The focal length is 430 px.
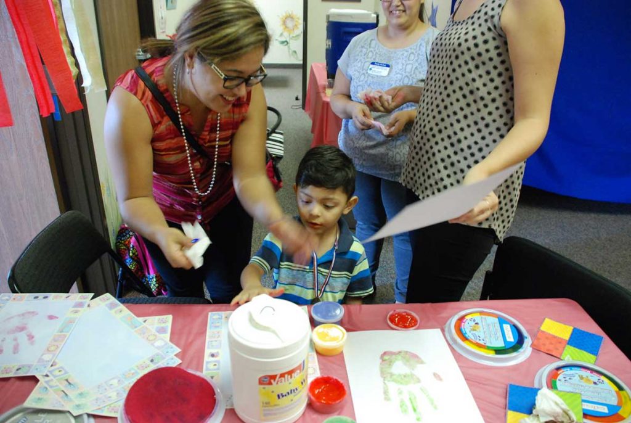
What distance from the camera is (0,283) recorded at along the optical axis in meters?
1.43

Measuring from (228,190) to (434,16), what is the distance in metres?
2.95

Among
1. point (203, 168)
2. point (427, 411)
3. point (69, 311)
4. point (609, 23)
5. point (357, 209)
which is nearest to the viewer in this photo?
point (427, 411)

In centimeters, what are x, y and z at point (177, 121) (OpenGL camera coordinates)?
(-34, 22, -108)

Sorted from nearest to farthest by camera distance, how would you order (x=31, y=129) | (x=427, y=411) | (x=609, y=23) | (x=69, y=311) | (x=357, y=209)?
(x=427, y=411), (x=69, y=311), (x=31, y=129), (x=357, y=209), (x=609, y=23)

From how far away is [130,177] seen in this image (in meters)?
1.02

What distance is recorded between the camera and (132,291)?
221 centimetres

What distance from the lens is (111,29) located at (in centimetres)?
219

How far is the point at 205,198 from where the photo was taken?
128cm

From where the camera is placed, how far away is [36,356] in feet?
2.76

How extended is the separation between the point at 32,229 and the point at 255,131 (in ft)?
3.13

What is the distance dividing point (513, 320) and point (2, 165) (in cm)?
153

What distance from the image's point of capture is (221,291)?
1.47 m

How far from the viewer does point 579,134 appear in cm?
309

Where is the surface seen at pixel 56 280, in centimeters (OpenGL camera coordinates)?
(-70, -19, -116)

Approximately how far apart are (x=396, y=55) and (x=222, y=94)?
0.94 m

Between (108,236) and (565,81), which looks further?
(565,81)

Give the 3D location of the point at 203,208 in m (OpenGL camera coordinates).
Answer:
(-0.34, 0.01, -1.29)

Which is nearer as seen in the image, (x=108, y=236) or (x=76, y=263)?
(x=76, y=263)

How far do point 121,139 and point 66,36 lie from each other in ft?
2.25

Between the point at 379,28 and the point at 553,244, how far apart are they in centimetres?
190

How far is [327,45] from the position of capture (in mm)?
3002
